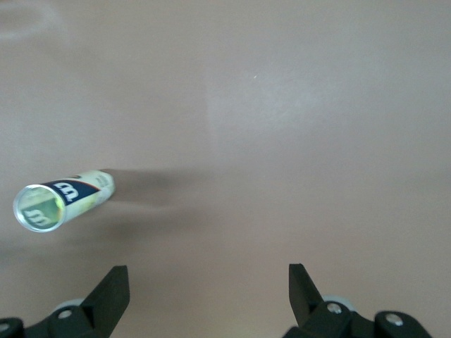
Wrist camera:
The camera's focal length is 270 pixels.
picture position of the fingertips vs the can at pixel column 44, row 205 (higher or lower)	lower
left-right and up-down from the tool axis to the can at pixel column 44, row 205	0.299 m to the left, 0.036 m down
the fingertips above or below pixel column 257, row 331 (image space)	above
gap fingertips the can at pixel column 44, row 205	0.426 m
